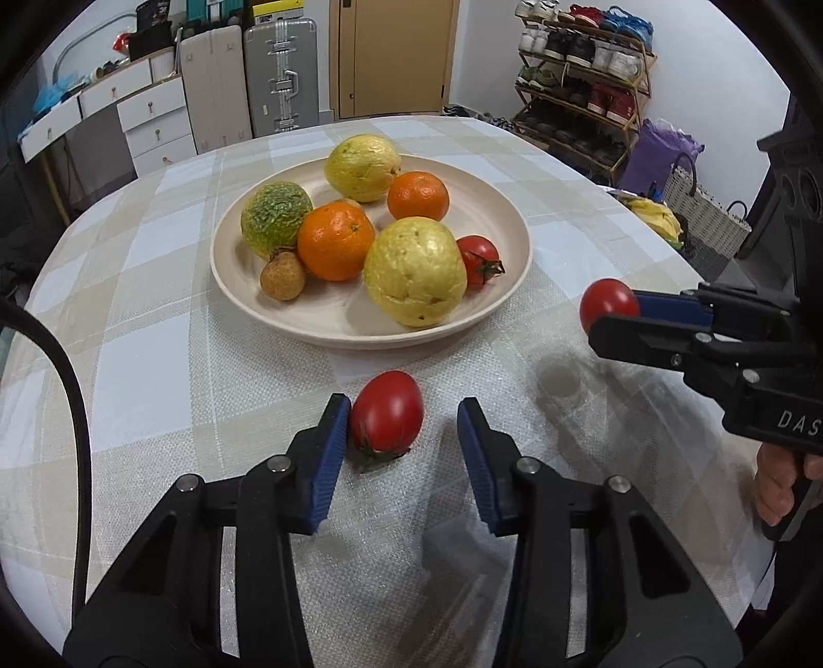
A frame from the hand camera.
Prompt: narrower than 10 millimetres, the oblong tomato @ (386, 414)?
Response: No.

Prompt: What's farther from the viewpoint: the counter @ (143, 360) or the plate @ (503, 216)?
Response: The plate.

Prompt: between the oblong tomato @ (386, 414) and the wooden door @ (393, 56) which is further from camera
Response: The wooden door.

